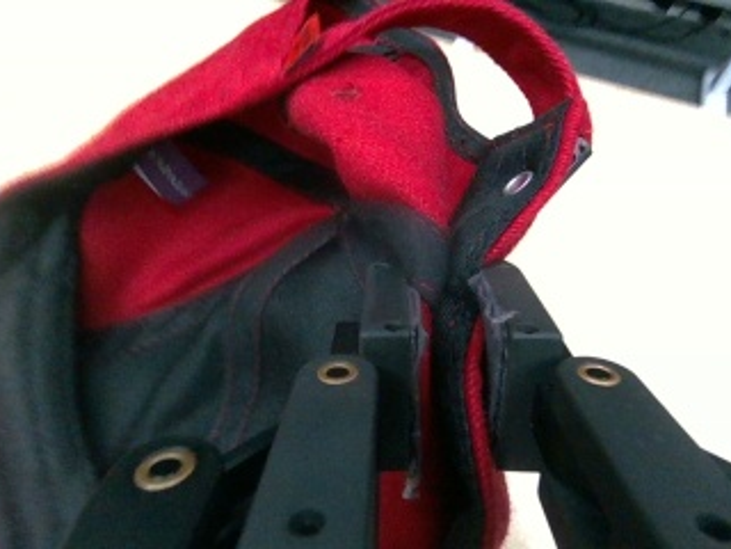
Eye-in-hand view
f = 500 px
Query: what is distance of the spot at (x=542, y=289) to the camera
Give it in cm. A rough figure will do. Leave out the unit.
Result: 26
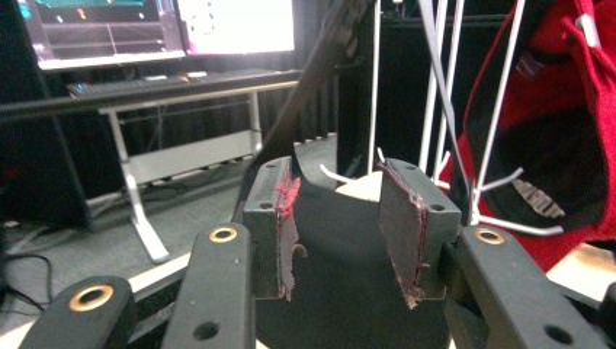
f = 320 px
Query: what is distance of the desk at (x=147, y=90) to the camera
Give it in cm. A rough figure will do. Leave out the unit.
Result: 103
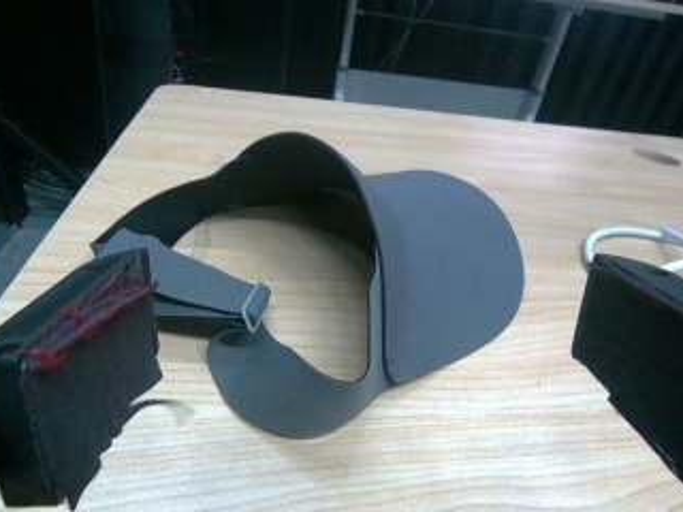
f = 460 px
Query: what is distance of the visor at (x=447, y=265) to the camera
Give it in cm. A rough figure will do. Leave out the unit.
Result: 23
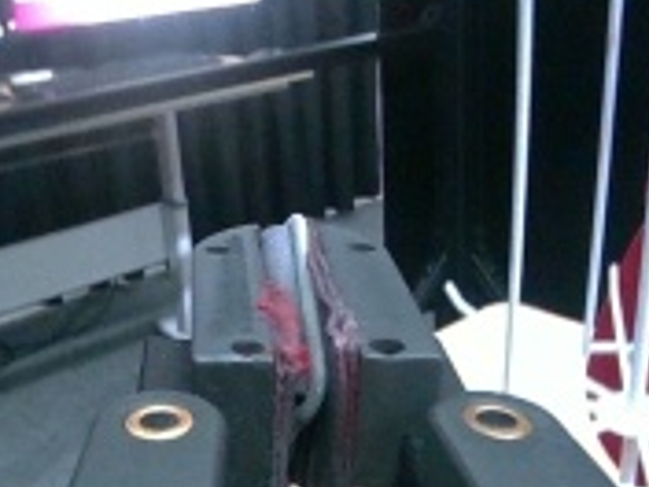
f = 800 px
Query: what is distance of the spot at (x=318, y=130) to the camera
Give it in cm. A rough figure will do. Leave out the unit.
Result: 288
